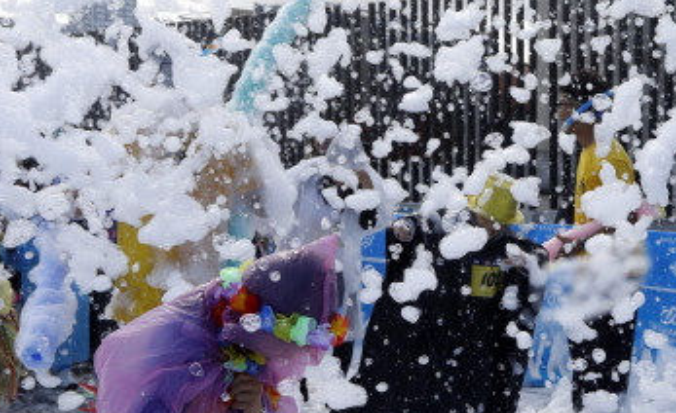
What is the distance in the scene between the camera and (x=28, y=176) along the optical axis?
6.41 meters

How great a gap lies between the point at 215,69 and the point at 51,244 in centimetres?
128

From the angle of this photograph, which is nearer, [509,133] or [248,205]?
[248,205]

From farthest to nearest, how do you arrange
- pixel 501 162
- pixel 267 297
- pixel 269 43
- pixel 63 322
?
pixel 501 162
pixel 269 43
pixel 63 322
pixel 267 297

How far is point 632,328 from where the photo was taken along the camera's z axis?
5219 mm

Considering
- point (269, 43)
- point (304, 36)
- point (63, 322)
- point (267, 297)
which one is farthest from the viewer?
point (304, 36)

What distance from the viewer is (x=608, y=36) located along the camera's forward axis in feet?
30.1

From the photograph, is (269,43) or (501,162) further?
(501,162)

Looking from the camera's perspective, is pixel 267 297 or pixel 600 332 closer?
pixel 267 297

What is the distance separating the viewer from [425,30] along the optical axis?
10436 mm

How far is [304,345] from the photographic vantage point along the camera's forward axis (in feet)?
7.96

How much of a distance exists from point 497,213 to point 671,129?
2.62 metres

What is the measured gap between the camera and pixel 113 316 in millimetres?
5055

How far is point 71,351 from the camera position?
24.5ft

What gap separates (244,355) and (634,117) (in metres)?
4.32

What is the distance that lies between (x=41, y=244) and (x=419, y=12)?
6270mm

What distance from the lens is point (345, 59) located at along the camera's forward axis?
36.9ft

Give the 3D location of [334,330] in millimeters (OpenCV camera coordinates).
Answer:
(-8, 306, 2474)

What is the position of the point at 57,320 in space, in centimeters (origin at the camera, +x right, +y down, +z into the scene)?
(-121, 50, 446)

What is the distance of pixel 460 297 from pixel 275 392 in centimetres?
233

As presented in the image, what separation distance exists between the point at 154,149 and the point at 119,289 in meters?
0.72

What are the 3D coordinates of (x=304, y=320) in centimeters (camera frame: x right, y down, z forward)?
(-8, 27, 239)

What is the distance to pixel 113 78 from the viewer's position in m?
8.07
